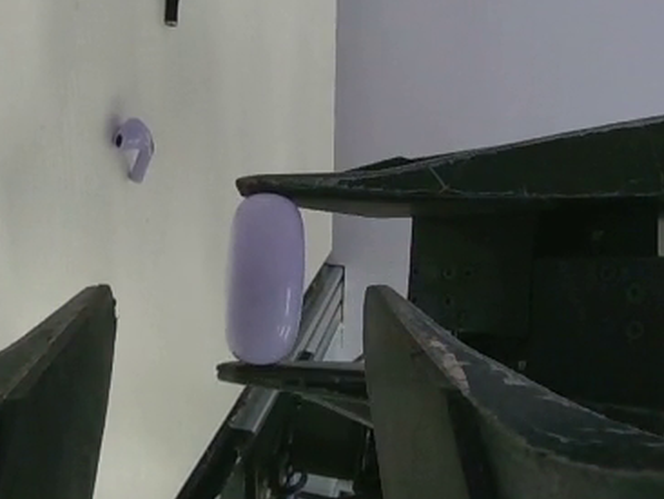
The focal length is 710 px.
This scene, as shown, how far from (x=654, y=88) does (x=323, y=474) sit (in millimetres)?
525

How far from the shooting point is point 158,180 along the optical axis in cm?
34.6

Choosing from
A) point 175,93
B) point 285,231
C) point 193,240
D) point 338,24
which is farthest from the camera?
point 338,24

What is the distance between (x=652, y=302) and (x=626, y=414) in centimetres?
3.1

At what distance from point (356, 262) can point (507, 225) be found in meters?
0.683

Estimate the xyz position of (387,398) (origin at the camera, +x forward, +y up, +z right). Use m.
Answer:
(0.125, -0.025, 0.009)

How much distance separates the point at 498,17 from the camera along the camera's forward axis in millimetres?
779

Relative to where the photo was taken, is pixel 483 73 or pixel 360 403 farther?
pixel 483 73

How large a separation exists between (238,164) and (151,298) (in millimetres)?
146

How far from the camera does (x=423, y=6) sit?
787 mm

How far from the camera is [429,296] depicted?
25.5 centimetres

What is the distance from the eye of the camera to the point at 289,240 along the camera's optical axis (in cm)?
19.4

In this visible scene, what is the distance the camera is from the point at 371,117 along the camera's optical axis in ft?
2.759

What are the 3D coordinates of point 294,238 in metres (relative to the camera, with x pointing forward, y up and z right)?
(0.197, 0.003, -0.011)

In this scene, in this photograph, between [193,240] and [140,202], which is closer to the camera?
[140,202]

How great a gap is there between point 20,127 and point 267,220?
101 mm

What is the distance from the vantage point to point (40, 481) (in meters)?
0.087

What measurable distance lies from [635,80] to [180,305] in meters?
0.597

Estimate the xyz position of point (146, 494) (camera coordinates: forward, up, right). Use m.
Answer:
(0.368, -0.128, -0.097)

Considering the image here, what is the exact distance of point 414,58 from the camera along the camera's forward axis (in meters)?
0.809

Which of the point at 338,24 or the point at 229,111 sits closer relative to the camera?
the point at 229,111

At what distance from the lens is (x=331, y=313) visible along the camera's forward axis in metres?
0.842

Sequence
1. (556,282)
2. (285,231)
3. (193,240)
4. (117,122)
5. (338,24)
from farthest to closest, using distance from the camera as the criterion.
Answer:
(338,24) → (193,240) → (117,122) → (556,282) → (285,231)
